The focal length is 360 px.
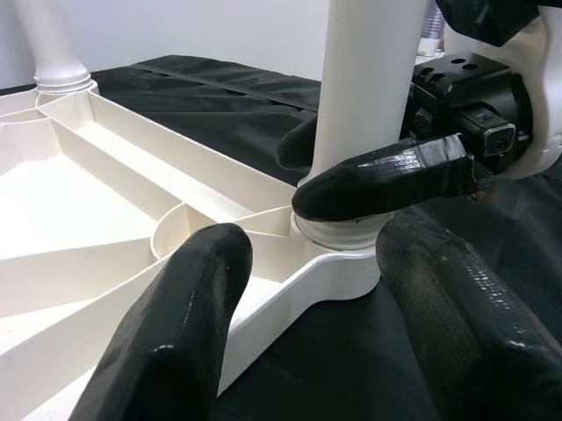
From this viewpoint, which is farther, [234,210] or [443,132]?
[234,210]

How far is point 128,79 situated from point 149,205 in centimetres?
35.1

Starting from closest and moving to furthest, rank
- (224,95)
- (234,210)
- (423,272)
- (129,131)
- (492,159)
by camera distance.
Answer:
1. (423,272)
2. (492,159)
3. (234,210)
4. (129,131)
5. (224,95)

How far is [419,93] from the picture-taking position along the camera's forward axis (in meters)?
0.161

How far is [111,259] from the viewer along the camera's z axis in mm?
179

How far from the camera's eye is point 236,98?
451 mm

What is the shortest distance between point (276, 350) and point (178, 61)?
56.0 centimetres

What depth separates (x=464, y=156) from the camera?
13.2 centimetres

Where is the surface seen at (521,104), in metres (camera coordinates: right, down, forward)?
(0.091, -0.041, 0.136)

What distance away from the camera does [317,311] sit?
17.8cm

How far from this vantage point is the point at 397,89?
0.443 feet

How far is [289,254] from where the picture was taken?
0.182 m

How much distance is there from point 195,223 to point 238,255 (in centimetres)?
11.4

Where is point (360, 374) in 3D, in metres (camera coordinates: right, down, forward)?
(0.033, 0.070, 0.153)

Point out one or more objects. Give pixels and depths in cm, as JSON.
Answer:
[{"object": "corner socket", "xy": [343, 254], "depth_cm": 16.3}]

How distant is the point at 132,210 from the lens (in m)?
0.243

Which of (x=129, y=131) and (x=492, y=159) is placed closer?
(x=492, y=159)

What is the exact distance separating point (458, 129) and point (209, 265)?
0.111m
